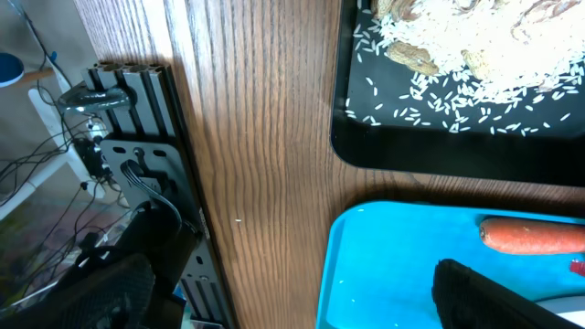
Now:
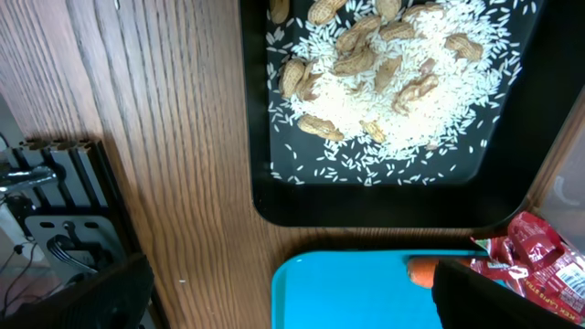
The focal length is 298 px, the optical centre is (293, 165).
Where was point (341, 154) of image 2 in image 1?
[429, 93]
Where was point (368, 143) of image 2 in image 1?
[465, 81]
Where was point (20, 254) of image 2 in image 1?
[85, 190]
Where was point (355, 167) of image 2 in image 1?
[442, 110]
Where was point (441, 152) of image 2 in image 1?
[556, 96]
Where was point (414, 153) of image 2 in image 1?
[519, 96]
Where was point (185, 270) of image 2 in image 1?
[242, 209]
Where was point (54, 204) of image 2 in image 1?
[125, 130]
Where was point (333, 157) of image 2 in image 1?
[419, 96]
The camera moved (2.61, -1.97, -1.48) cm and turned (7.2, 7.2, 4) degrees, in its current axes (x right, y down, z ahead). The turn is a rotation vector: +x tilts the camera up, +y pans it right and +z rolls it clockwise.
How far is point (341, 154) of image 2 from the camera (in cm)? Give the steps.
Match in image 1: (429, 93)
Lens distortion: small
With the camera's turn undone = (429, 93) rotated by (-7.2, -7.2, -4) degrees = (380, 127)
Shift in x = 380 - 341 = 39 px
Pixels from centre = 380 - 293 = 87 px
Depth = (focal length * move right - pixels from centre * move ahead) / shift = (298 * 2.61 - 87 * (-1.48)) / 39 = (777.78 - (-128.76)) / 39 = 906.54 / 39 = 23.2 cm
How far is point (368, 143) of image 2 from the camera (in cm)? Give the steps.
Match in image 1: (465, 81)
Lens distortion: small
With the camera's turn undone = (465, 81) rotated by (-7.2, -7.2, -4) degrees = (410, 114)
Shift in x = 410 - 368 = 42 px
Pixels from centre = 410 - 293 = 117 px
Depth = (focal length * move right - pixels from centre * move ahead) / shift = (298 * 2.61 - 117 * (-1.48)) / 42 = (777.78 - (-173.16)) / 42 = 950.94 / 42 = 22.6 cm
